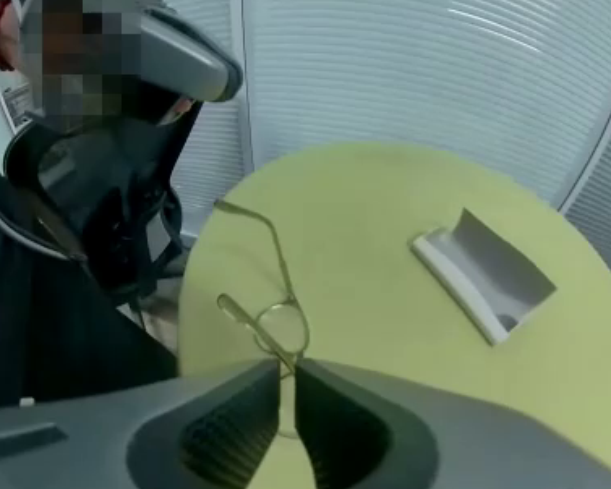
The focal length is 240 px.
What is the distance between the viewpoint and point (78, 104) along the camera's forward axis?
121 millimetres

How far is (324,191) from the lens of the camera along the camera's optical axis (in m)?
0.417

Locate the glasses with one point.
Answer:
(274,314)

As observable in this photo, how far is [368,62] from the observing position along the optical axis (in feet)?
1.743

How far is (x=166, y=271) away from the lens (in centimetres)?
67.7

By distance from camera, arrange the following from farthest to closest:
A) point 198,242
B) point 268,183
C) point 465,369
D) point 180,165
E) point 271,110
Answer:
point 180,165
point 271,110
point 268,183
point 198,242
point 465,369

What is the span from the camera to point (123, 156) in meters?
0.451

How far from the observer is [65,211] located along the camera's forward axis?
34.2 centimetres

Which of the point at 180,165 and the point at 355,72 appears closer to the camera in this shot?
the point at 355,72

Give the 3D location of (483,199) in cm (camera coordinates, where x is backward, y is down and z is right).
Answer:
(-45.1, -9.0, 37.4)

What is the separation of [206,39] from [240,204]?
26.0 centimetres

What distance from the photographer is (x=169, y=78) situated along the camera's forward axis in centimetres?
10.6

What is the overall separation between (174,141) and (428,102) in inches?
27.47

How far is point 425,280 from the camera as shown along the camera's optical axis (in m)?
0.294

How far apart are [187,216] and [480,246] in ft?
3.262

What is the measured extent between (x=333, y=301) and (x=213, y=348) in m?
0.134

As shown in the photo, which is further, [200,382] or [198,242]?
[198,242]

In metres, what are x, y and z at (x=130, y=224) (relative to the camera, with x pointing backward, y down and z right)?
(-0.529, -0.050, -0.443)
